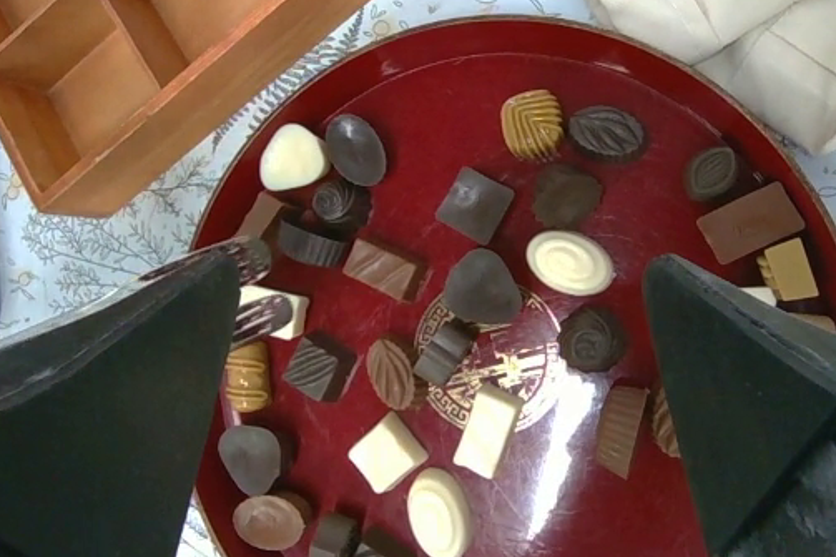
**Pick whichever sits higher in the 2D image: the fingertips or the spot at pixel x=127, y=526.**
the fingertips

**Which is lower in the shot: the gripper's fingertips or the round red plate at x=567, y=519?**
the round red plate at x=567, y=519

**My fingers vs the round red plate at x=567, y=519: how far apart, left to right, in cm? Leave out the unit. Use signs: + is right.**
5.3

